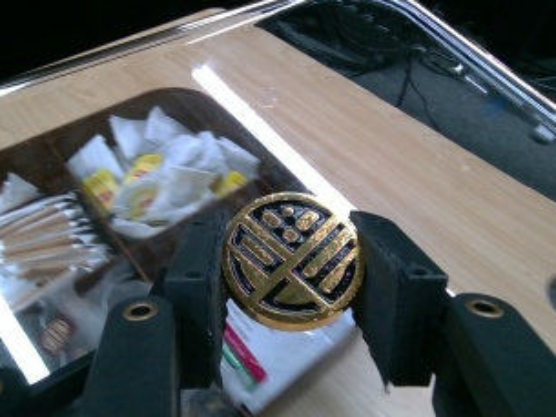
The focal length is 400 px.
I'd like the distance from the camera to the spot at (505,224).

The camera is 35.5 cm from the spot at (505,224).

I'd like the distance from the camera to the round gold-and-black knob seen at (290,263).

The camera is 8.7 cm from the round gold-and-black knob seen at (290,263).

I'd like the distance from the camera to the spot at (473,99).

The camera is 158.8 cm from the spot at (473,99).

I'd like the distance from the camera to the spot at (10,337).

The camera is 20.2 cm from the spot at (10,337).

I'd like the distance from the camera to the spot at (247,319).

The camera is 22.7 cm from the spot at (247,319).

